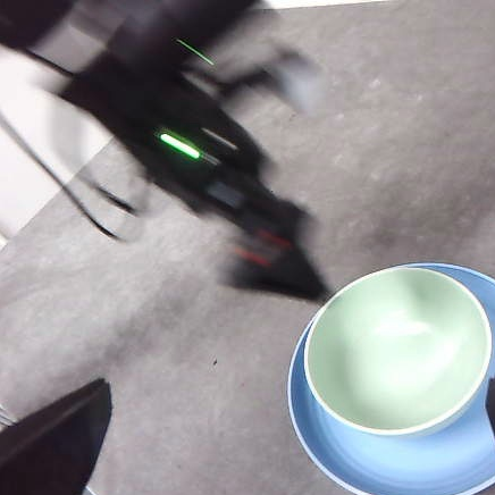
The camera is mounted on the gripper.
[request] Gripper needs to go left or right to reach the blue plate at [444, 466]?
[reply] Right.
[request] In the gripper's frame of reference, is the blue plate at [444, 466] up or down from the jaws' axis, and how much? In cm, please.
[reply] 18.5 cm down.
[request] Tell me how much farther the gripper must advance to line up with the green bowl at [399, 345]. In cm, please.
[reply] Approximately 27.1 cm.
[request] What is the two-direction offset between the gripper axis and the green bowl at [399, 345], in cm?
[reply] 8.3 cm right; 14.0 cm down.
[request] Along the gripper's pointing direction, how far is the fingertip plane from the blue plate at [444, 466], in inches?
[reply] Approximately 7.1 in.
